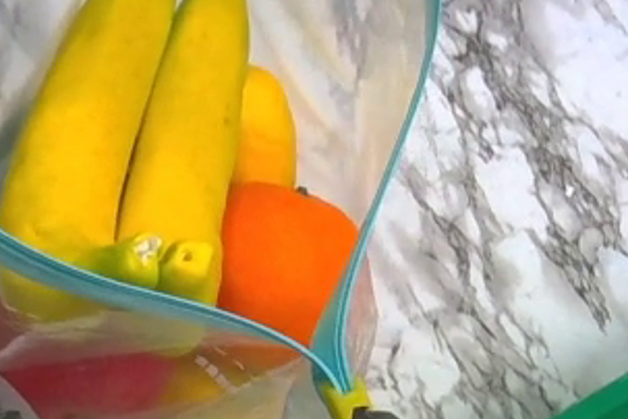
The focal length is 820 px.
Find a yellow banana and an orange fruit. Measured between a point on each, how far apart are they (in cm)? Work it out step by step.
Yellow banana: at (183, 162), depth ≈ 25.7 cm
Orange fruit: at (266, 154), depth ≈ 31.5 cm
Gap in the image plane ≈ 3.3 cm
Depth gap = 31.5 - 25.7 = 5.8 cm
Total distance = sqrt(gap in the image plane^2 + depth gap^2) = sqrt(3.3^2 + 5.8^2) = 6.7 cm
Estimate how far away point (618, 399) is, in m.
0.390
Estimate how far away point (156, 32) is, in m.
0.274
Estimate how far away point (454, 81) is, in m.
0.512
